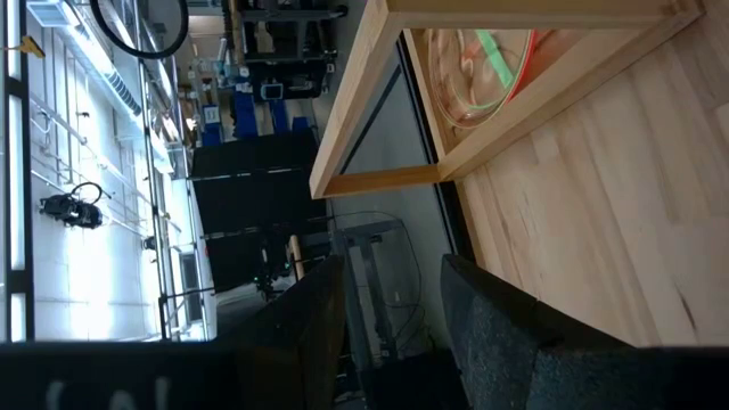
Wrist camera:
Q: camera to the surface at [41, 239] longer than camera to the surface at [128, 269]? Format: JSON
A: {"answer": false}
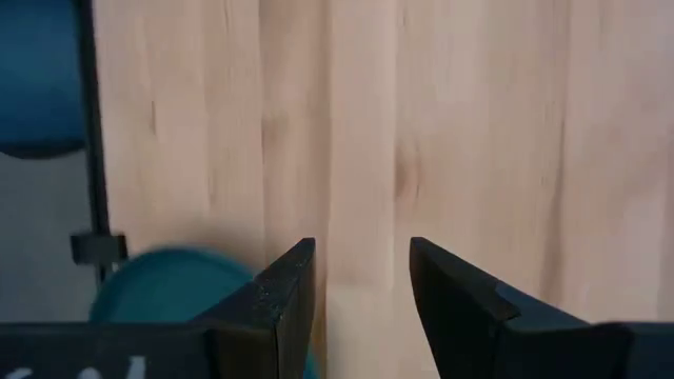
Q: camera to the surface at [289, 276] longer than camera to the surface at [412, 193]? Format: JSON
A: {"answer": false}
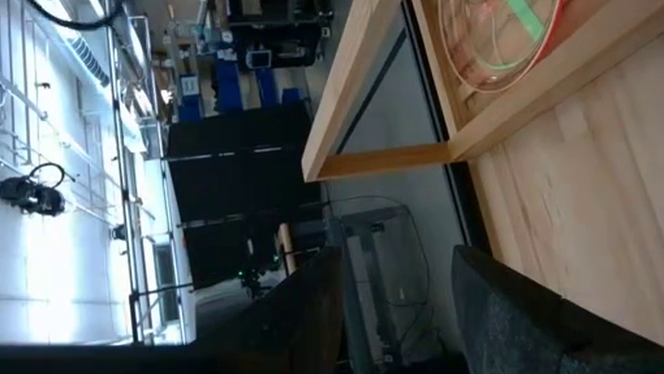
Q: camera to the surface at [205, 111] longer than camera to the surface at [280, 310]? Format: JSON
A: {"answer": true}
